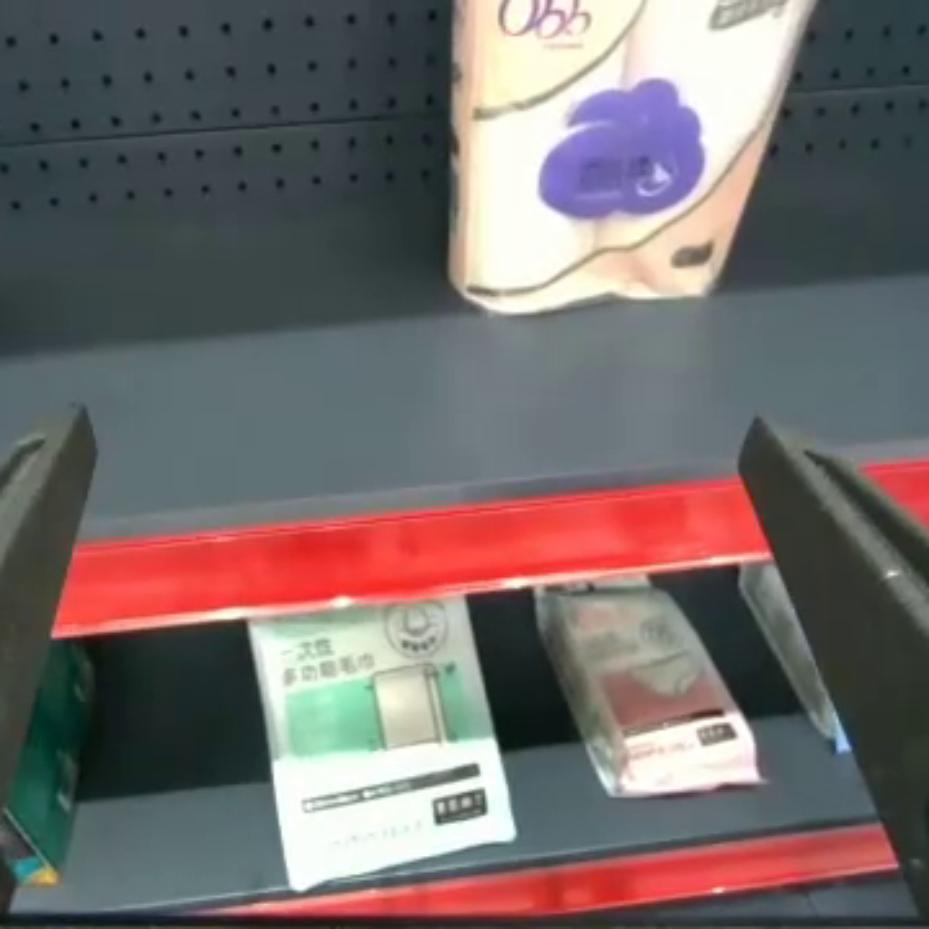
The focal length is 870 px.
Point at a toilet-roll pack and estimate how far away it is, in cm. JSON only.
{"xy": [615, 91], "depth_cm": 37.7}
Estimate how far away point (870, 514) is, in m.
0.109
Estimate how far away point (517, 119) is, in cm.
38.5
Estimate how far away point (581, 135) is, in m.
0.390
